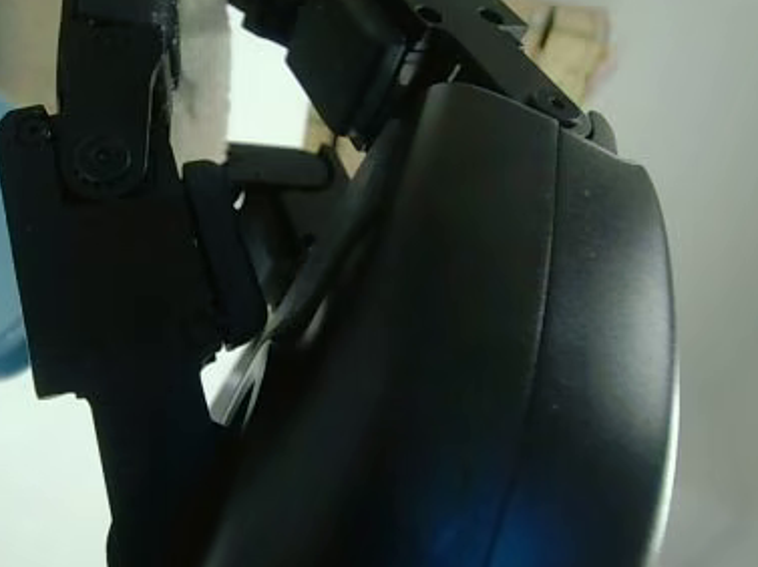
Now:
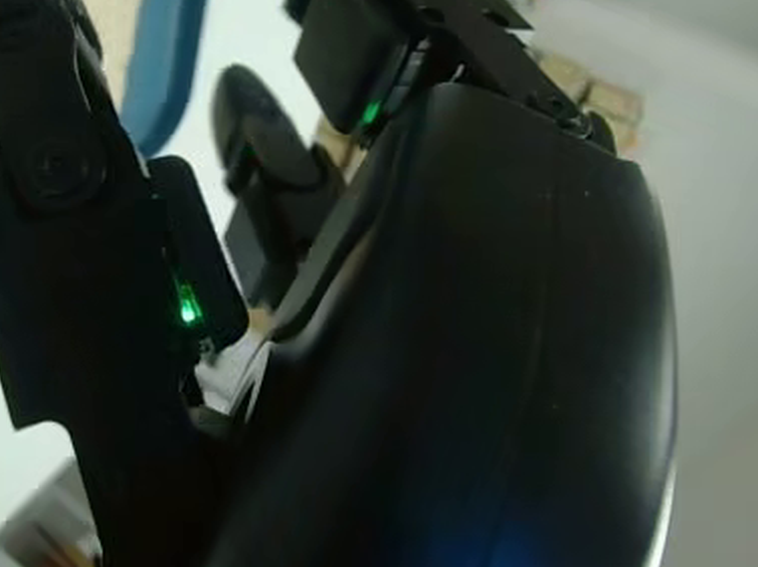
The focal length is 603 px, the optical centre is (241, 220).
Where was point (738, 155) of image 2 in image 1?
[710, 45]
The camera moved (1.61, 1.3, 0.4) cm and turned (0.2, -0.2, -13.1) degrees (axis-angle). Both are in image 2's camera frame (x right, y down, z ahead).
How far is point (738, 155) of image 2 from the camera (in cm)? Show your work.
In image 1: (710, 45)
Lens distortion: small
With the camera's turn undone = (710, 45) rotated by (-0.2, 0.2, 13.1) degrees = (740, 158)
Disparity in y = 158 - 155 = 3 px, too small to triangulate
Estimated depth ≈ 303.3 cm
